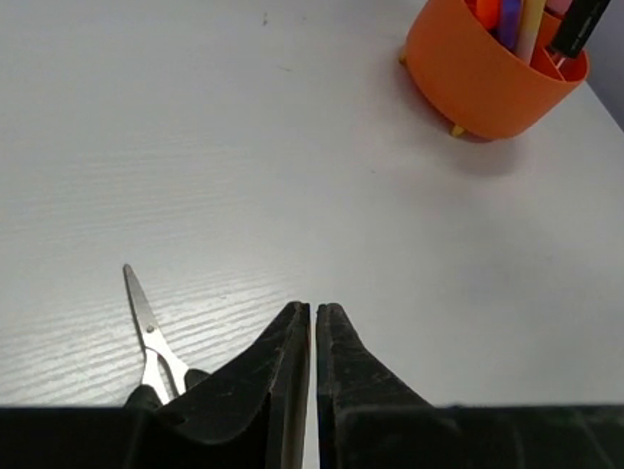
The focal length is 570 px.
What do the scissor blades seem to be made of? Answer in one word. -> Metal
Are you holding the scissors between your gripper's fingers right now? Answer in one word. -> No
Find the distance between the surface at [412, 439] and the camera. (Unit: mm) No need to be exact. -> 32
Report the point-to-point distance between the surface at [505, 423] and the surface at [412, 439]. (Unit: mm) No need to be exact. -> 6
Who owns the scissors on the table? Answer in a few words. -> Can't tell from the photo.
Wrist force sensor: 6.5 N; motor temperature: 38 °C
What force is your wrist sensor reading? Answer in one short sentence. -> My wrist force sensor reads 6.5 N.
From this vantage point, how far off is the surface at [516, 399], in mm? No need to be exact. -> 374
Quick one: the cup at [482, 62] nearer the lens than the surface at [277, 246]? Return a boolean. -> false
